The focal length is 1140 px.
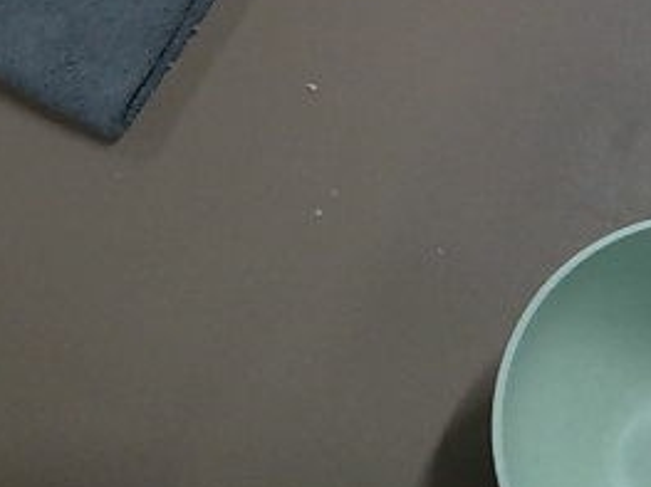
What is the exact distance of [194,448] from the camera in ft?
1.293

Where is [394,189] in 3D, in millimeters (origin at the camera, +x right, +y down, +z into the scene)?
(25, -20, 416)

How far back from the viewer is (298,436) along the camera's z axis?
392 millimetres

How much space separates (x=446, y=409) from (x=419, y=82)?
0.404ft

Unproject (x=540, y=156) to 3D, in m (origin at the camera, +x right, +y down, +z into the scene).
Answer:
(0.079, -0.032, 0.415)

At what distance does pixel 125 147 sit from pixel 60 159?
23mm

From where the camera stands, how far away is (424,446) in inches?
15.21

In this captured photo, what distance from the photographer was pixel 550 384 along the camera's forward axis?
360mm

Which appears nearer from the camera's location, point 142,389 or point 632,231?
point 632,231

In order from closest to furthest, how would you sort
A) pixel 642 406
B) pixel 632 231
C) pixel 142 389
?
pixel 632 231 → pixel 642 406 → pixel 142 389

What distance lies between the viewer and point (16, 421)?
40.3cm

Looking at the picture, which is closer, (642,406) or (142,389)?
(642,406)

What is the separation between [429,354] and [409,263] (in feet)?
0.111

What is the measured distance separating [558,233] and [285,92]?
11.4 centimetres

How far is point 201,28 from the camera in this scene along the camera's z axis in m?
0.443

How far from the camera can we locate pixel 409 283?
1.327 feet

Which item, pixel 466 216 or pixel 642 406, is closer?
pixel 642 406

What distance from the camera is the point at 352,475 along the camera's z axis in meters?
0.386

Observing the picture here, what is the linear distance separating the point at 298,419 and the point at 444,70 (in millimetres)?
140

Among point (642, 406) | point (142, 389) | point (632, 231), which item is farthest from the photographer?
point (142, 389)

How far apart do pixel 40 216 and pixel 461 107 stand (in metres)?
0.155

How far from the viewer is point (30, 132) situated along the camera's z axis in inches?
17.14

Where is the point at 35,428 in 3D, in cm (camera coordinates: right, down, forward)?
(-9.4, 6.1, 40.1)
